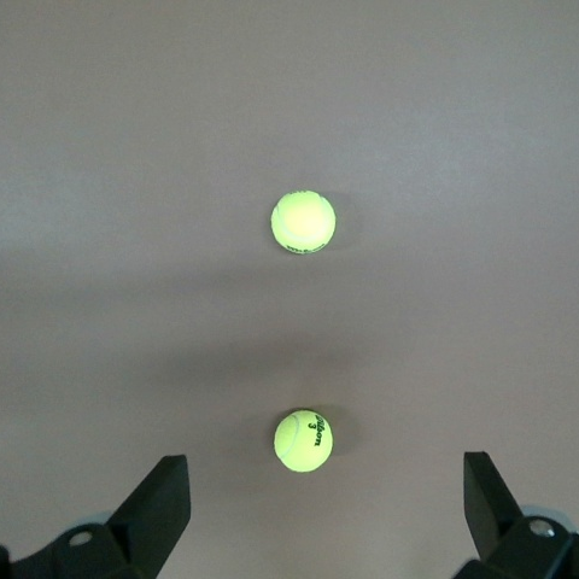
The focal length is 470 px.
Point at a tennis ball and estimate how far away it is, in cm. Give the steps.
Pixel: (302, 437)
Endpoints: (282, 462), (324, 420)
Size in pixels = sqrt((324 - 282)^2 + (462 - 420)^2) = 59 px
True size: about 6.5 cm
Depth = focal length * true size / size in pixels = 470 * 6.5 / 59 = 51.8 cm
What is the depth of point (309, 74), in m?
0.505
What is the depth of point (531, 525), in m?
0.105
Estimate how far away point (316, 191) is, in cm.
52.7
